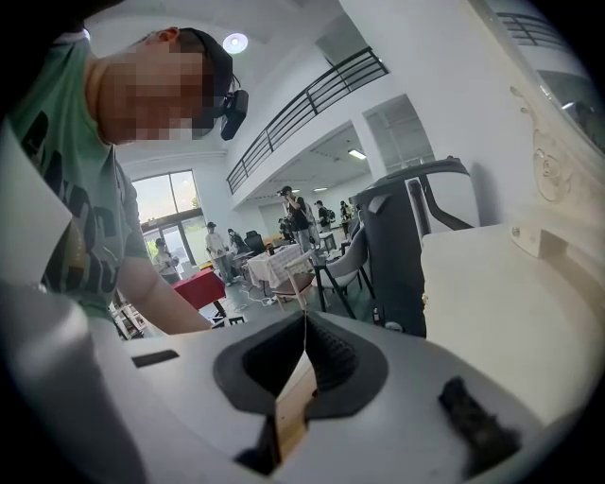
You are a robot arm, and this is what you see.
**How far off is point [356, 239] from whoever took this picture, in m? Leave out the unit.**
0.91

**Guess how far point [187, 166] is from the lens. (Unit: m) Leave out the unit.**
4.00

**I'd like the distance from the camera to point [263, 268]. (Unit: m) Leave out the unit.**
1.82

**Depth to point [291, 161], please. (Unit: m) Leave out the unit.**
3.08

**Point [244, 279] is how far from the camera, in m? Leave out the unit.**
3.50

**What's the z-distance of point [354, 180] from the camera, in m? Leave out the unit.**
5.36

